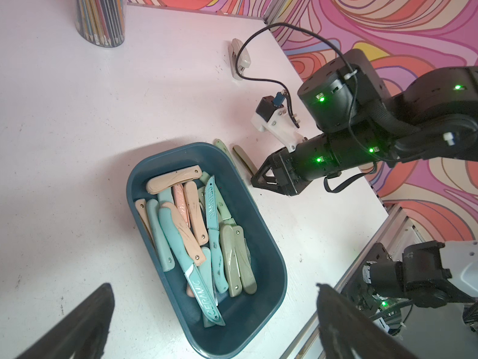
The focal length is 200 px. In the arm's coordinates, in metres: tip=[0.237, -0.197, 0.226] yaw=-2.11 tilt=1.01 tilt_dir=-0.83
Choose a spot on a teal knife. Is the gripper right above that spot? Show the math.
Teal knife: at (204, 297)
Going straight down, the gripper lands at: (144, 293)
Error right in the image ≈ 0.077 m
Error up in the image ≈ -0.004 m
Image right, in the arm's axes = (cos(yaw), sin(yaw)) = (cos(-2.11), sin(-2.11)) = (-0.513, -0.858)
Image up, in the arm's axes = (-sin(yaw), cos(yaw)) = (0.858, -0.513)
Move = error right × image right + error up × image up = 0.077 × (-0.513, -0.858) + (-0.004) × (0.858, -0.513) = (-0.043, -0.064) m
Target = tip + move = (0.237, -0.197) + (-0.043, -0.064) = (0.194, -0.261) m
Length of the move = √((-0.043)² + (-0.064)²) = 0.077 m
Lined up (within 0.02 m)? 0.077 ≥ 0.02, so no
